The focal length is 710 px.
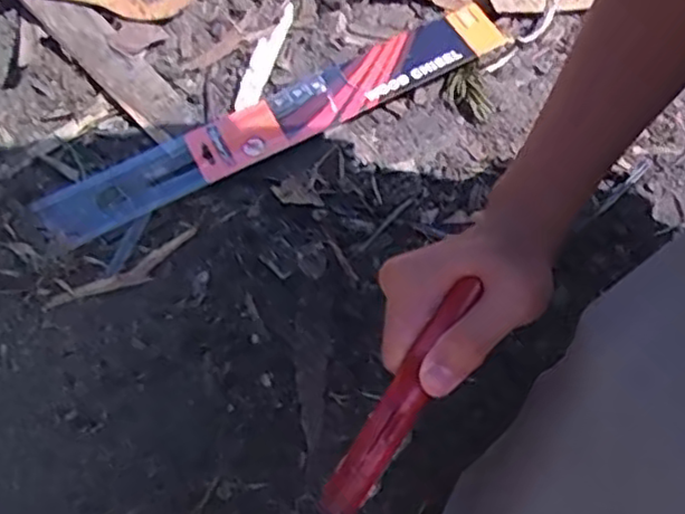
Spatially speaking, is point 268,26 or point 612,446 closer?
point 612,446

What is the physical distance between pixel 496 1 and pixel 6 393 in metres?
0.607

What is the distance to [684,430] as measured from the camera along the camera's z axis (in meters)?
0.306

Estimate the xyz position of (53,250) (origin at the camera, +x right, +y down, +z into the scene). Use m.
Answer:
(-0.258, -0.006, 0.659)

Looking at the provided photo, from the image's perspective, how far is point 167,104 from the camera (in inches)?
28.48

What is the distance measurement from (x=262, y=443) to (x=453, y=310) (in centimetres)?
28.5

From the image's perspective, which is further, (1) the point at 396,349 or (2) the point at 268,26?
(2) the point at 268,26

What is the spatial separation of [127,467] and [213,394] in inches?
3.35

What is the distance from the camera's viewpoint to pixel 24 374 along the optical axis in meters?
0.628

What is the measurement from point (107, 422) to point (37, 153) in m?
0.285

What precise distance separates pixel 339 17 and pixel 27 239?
0.380 m

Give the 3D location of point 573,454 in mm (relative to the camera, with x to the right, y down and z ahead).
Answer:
(109, 92, 331)

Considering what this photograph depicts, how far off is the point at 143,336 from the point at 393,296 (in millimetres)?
333

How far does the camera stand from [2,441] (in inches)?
23.82

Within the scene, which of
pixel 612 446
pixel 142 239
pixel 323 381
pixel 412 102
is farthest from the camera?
pixel 412 102

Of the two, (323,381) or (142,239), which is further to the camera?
(142,239)

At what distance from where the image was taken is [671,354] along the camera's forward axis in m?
0.318

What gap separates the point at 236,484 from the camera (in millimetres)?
572

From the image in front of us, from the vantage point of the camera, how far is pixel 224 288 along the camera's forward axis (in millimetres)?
646

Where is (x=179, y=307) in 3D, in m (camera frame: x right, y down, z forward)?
(-0.143, 0.044, 0.642)

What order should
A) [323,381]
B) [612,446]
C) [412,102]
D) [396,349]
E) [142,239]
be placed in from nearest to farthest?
[612,446], [396,349], [323,381], [142,239], [412,102]

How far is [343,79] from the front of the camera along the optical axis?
27.95 inches

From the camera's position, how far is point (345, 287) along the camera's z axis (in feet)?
2.091
